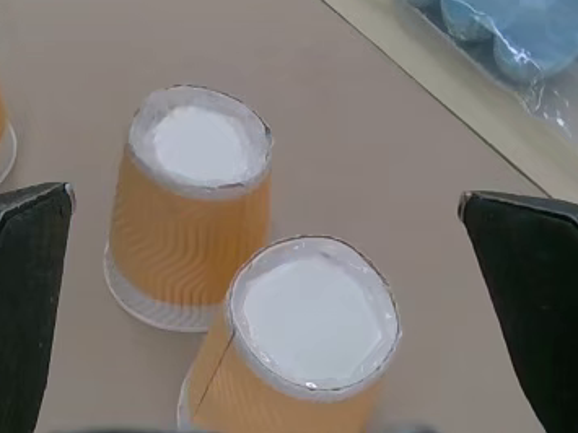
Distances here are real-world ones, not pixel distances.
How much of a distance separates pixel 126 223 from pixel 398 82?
24.2cm

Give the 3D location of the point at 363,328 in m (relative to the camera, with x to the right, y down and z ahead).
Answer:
(0.021, 0.032, 0.195)

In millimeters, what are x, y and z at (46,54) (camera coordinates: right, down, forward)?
(-144, -96, 363)

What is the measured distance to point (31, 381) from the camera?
0.253 feet

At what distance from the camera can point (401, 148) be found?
38.1cm

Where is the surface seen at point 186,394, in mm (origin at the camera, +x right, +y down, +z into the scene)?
(-41, 69, 255)

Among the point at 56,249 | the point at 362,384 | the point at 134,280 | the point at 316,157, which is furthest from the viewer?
the point at 316,157

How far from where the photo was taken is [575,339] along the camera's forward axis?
79mm

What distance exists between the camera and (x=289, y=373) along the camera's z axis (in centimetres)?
18.2

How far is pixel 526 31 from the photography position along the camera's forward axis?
0.425 m

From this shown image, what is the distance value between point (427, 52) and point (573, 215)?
392mm

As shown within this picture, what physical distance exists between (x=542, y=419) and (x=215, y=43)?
35.7cm

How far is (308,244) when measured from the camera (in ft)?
0.689

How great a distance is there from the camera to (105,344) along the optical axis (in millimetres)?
264

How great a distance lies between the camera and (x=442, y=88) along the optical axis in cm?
42.6

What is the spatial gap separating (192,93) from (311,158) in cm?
12.8

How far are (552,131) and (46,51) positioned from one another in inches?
12.54

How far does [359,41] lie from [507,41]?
95 mm

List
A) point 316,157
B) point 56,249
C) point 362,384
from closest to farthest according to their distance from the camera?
1. point 56,249
2. point 362,384
3. point 316,157

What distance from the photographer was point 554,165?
1.311ft

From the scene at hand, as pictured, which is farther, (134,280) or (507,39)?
(507,39)

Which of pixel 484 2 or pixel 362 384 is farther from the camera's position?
pixel 484 2

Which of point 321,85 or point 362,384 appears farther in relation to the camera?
point 321,85
